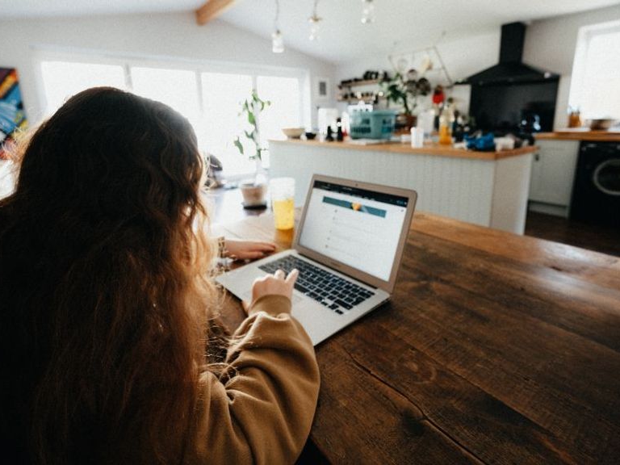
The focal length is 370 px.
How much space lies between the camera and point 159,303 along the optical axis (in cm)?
45

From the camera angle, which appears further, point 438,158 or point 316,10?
point 316,10

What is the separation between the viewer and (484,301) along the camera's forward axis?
0.76m

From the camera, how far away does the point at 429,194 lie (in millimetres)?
2592

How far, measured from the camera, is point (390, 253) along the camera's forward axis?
824mm

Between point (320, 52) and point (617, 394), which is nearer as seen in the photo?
point (617, 394)

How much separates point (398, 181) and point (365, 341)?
7.45 ft

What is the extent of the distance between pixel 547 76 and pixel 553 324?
463 cm

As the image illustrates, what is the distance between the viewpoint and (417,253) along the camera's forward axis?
1044 millimetres

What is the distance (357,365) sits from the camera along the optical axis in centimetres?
60

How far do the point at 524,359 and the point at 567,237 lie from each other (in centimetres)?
337

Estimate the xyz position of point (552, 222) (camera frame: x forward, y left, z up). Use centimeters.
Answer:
(377, -249, 10)

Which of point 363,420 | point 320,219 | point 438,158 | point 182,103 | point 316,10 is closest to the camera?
point 363,420

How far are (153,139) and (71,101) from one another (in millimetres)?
121

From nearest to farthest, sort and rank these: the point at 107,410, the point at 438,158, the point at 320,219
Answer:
the point at 107,410, the point at 320,219, the point at 438,158

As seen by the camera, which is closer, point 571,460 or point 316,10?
point 571,460

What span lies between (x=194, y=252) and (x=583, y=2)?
504cm

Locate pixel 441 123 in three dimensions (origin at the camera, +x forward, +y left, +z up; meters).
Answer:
(2.73, -0.98, 0.81)

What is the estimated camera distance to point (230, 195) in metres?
4.87

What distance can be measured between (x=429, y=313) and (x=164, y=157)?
0.56 m

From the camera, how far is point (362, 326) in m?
0.70

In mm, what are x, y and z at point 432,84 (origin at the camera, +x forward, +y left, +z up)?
(5565, -1852, 2244)

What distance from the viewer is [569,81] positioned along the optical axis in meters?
4.20
